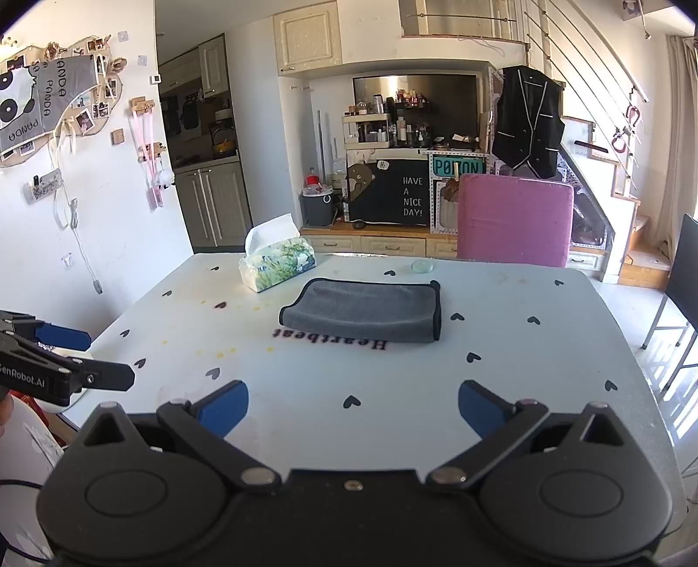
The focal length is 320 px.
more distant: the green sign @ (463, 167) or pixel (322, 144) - pixel (322, 144)
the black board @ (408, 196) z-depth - 2.2 m
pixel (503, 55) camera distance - 1.4 m
